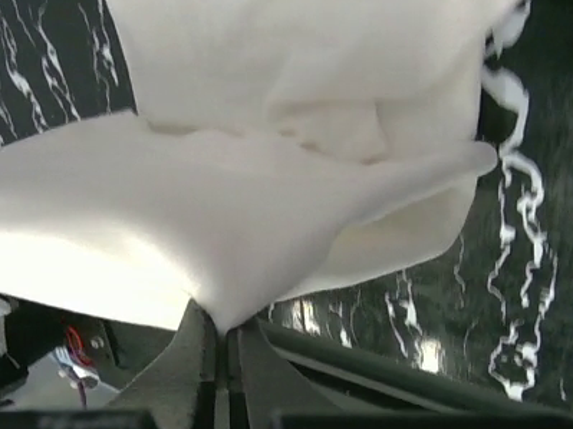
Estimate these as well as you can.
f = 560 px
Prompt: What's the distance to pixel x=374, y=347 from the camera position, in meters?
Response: 0.367

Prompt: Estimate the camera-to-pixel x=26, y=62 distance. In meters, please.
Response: 0.451

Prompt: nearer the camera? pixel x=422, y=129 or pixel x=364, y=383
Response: pixel x=422, y=129

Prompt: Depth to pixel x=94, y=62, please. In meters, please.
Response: 0.404

